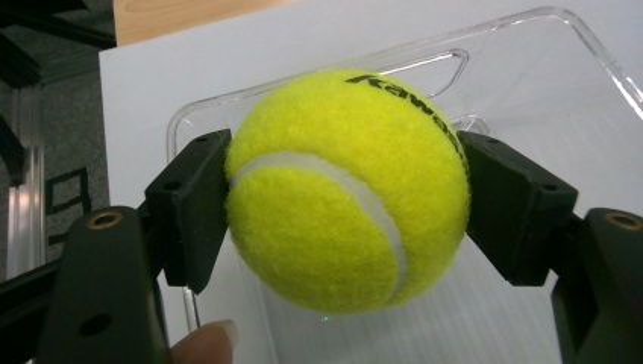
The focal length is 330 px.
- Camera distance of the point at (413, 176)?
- 7.8 cm
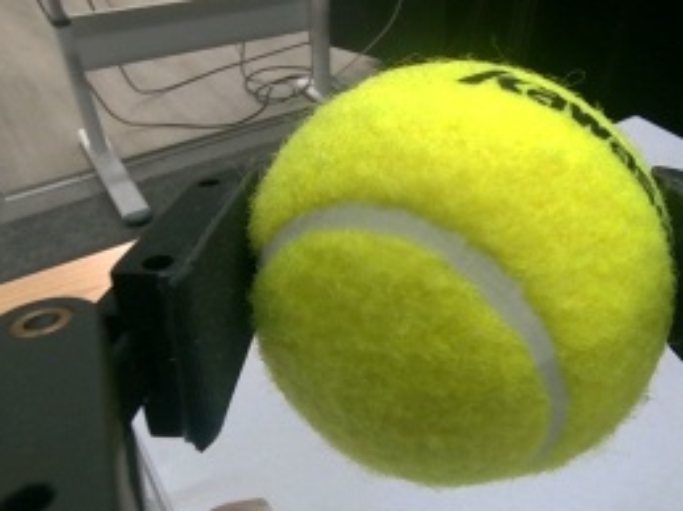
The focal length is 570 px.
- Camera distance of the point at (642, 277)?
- 7.8 cm
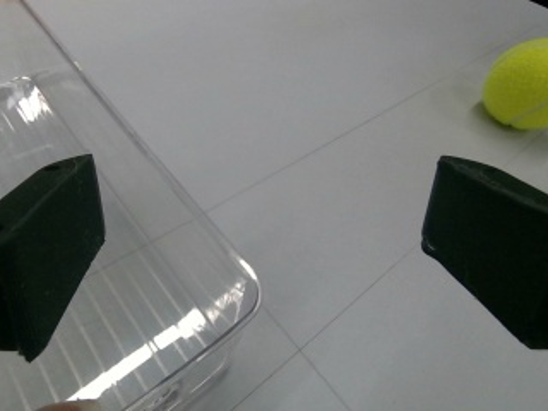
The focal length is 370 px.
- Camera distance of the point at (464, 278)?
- 8.8 cm
